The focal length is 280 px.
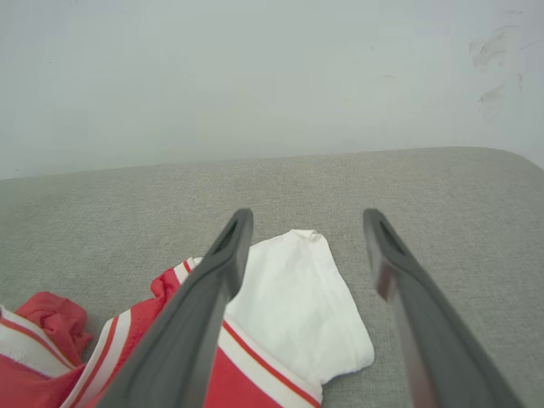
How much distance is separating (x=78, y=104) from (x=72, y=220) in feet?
1.235

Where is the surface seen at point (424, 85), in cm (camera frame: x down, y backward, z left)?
(-23.1, -49.9, -29.6)

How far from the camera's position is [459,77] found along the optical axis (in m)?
0.481

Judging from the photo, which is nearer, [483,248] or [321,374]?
[321,374]

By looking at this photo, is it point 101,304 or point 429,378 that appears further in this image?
point 101,304

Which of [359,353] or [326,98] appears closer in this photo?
[359,353]

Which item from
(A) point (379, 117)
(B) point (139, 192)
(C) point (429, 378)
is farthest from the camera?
(A) point (379, 117)

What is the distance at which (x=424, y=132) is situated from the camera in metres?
0.553

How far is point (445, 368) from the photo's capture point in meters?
0.055

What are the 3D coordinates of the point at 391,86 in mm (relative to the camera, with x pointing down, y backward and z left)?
(-229, -510, -232)

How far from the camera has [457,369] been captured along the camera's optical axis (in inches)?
2.14

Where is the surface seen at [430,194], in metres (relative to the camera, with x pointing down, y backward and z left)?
(-0.011, -0.308, -0.188)

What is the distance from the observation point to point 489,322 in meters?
0.186

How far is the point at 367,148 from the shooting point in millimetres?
590

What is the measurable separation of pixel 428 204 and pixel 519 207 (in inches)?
4.00

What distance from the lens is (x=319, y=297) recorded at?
22.3cm

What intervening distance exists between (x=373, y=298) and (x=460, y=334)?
0.169 metres

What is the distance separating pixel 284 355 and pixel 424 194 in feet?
0.780

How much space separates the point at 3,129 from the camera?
2.236 feet

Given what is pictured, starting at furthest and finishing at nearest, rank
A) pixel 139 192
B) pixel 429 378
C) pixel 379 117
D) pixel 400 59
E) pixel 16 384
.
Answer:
pixel 379 117, pixel 400 59, pixel 139 192, pixel 16 384, pixel 429 378

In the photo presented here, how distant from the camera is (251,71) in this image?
531mm

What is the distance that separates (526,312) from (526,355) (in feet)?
0.120

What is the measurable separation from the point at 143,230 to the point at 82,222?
92 mm
